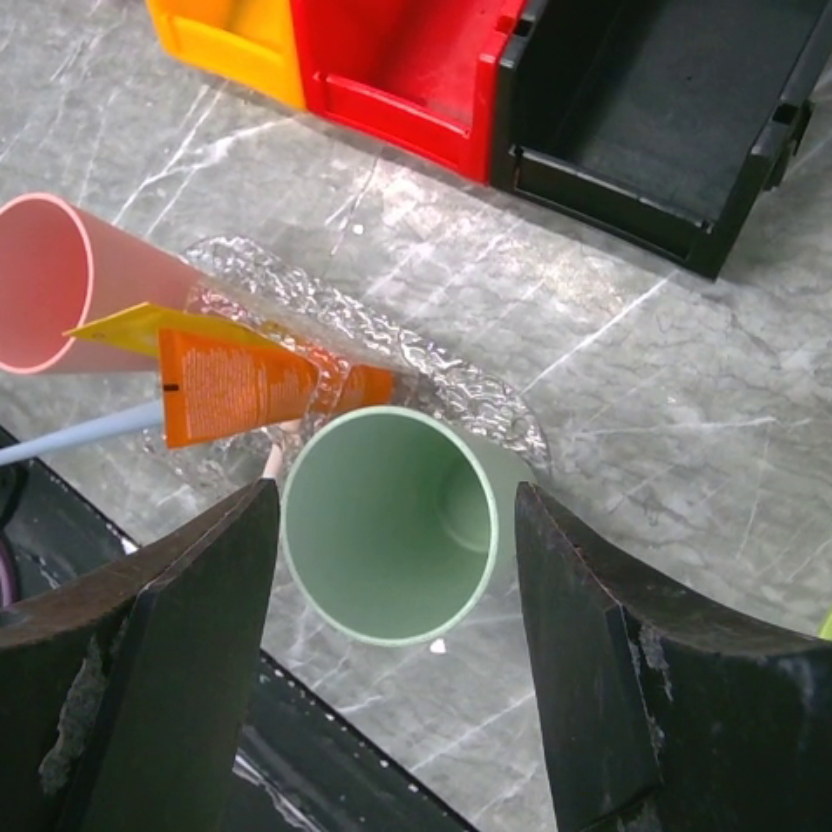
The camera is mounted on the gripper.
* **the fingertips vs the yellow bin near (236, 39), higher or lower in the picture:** lower
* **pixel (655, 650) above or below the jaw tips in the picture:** below
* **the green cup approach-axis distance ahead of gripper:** 10 cm
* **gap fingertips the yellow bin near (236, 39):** 35 cm
